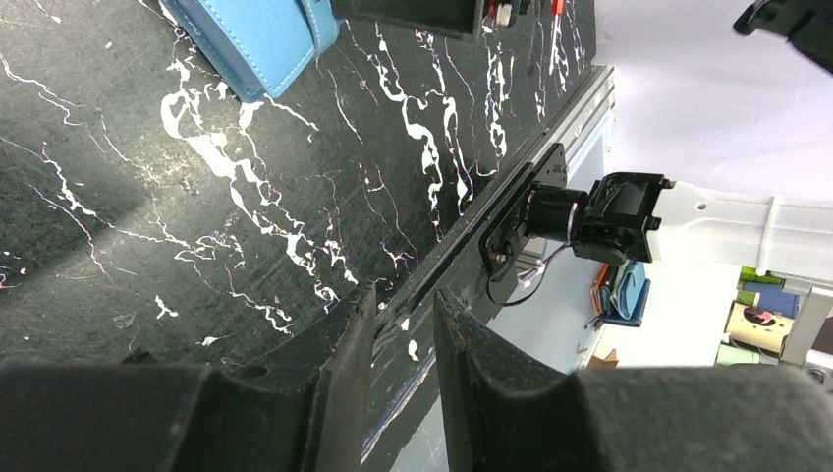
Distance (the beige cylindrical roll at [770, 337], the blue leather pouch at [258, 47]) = 309.5 cm
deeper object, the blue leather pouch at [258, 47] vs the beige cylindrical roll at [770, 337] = the beige cylindrical roll
